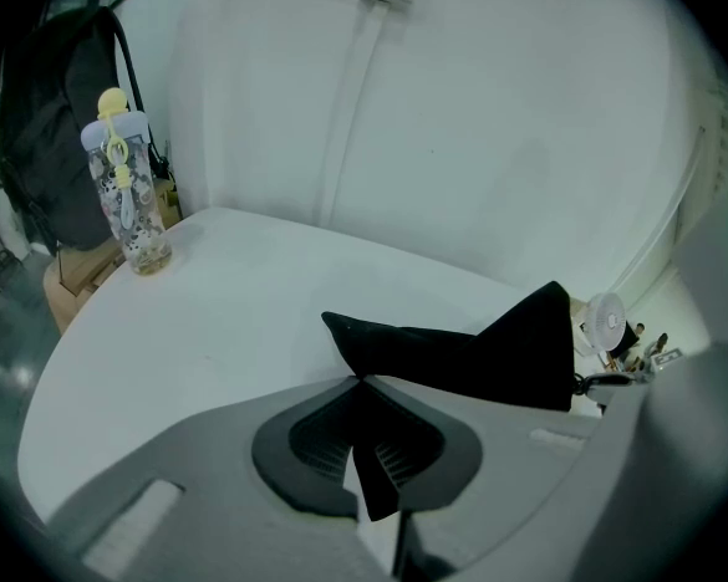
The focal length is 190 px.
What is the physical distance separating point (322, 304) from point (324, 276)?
5.5 cm

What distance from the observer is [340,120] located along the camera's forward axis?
0.27 m

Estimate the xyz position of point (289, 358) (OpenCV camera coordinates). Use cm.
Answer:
(-7.8, 7.1, 18.4)

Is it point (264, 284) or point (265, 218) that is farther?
point (265, 218)

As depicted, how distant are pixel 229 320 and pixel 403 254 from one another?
0.34m

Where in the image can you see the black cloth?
(466, 355)

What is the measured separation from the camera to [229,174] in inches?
12.45

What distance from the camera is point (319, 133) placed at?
28.6 centimetres

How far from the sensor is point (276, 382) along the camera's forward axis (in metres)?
0.16

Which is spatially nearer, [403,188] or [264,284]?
[264,284]

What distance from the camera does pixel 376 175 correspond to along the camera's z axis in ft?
1.16

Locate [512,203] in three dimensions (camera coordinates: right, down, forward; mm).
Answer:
(384, -225, 384)

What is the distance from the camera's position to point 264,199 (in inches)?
14.57

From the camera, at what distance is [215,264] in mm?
240

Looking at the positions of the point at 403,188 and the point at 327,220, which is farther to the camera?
the point at 327,220

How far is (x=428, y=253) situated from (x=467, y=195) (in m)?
0.18

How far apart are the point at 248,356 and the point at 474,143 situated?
0.53 meters

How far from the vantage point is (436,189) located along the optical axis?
0.37 metres

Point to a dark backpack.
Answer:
(56, 118)
